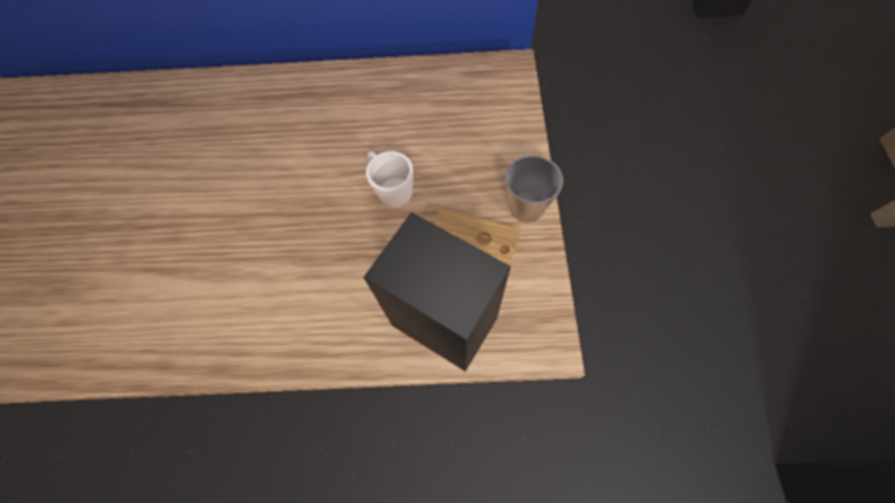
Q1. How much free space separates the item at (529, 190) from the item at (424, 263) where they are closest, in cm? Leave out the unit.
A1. 15.4

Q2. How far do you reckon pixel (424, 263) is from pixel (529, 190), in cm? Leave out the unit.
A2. 34.4

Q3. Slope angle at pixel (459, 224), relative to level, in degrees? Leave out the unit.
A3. 0

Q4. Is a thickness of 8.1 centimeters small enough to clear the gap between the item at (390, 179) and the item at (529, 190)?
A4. yes

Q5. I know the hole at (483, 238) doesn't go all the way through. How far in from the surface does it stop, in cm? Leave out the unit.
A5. 1.1

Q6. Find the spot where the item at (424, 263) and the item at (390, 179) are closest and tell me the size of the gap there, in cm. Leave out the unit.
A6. 13.3

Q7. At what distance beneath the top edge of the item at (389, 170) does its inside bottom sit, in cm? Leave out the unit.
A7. 6.3

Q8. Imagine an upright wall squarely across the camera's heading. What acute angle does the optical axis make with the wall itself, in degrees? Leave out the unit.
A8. 24

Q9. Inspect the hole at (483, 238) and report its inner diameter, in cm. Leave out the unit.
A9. 2.5

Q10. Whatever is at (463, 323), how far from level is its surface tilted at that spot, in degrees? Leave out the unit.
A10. 1

